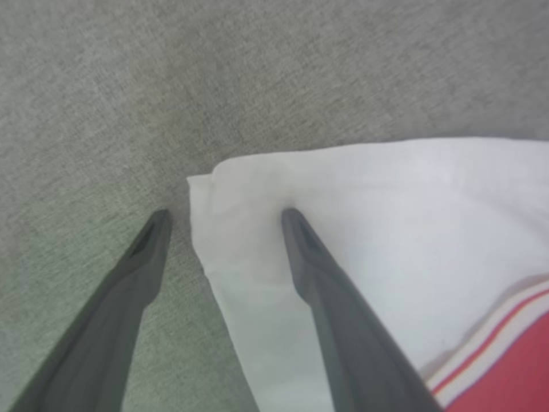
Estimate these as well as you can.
1. The spot at [506, 112] — depth?
[A] 23.2 cm
[B] 11.3 cm
B
2. depth of the spot at [494, 48]
[A] 7.5 cm
[B] 3.4 cm
[C] 11.0 cm
[D] 5.1 cm
C
3. I'd like to know the distance between the spot at [31, 251] and the spot at [506, 112].
[A] 62.5 cm
[B] 19.2 cm
[C] 34.6 cm
B
4. What's the length of the vector from the spot at [337, 191] to the spot at [384, 54]?
[A] 5.3 cm
[B] 2.6 cm
[C] 1.2 cm
[D] 0.6 cm
A
5. Tell me how far into the scene the spot at [31, 251] sits, measured from the camera.
[A] 9.7 cm
[B] 6.6 cm
A
6. Okay, how far behind the spot at [116, 345] does the spot at [337, 191] sit?
[A] 4.4 cm
[B] 8.5 cm
A
7. How far away does the spot at [384, 54] sit from the point where this was shot?
[A] 5.5 cm
[B] 2.9 cm
[C] 10.5 cm
C
8. distance camera the spot at [239, 377]
[A] 11.2 cm
[B] 23.4 cm
A
